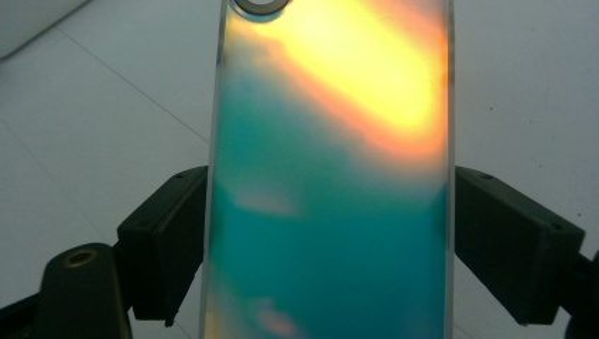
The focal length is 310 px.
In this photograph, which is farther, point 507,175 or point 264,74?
point 507,175

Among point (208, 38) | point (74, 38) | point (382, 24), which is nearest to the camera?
point (382, 24)

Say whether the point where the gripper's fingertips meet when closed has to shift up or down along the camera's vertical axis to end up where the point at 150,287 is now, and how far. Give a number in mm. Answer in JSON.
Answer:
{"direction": "down", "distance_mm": 18}

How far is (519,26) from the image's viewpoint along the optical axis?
228 mm

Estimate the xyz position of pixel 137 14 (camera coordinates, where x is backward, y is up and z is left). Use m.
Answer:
(-0.299, 0.151, 0.158)

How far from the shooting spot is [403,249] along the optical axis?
0.079m

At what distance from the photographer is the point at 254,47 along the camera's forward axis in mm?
86

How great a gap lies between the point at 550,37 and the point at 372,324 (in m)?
0.253

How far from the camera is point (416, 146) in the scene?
3.23 inches

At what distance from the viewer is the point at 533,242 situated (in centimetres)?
6.3

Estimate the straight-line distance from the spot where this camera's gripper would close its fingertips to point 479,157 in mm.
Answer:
127

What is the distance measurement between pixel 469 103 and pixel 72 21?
0.373m

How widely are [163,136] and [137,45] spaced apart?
111 millimetres

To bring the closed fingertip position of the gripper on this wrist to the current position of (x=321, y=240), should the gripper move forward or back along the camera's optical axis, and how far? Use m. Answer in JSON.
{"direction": "back", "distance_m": 0.032}

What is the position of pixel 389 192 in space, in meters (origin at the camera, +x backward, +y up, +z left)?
(-0.081, -0.006, -0.024)

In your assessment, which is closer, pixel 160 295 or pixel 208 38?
pixel 160 295

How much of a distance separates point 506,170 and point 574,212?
3.8 centimetres

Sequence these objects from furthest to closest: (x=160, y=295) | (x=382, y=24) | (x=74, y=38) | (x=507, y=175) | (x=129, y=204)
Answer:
(x=74, y=38) → (x=129, y=204) → (x=507, y=175) → (x=382, y=24) → (x=160, y=295)

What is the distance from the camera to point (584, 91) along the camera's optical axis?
197mm

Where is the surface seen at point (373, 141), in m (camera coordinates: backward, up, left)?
(-0.083, 0.007, -0.020)

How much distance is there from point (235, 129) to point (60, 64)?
29.7cm

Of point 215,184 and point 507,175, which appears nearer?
point 215,184

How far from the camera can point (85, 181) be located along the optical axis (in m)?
0.221

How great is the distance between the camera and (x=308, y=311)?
0.078 metres

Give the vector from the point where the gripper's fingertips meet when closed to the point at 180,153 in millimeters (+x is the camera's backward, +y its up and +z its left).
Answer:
(-107, 18, 94)

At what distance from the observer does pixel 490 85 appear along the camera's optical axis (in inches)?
8.20
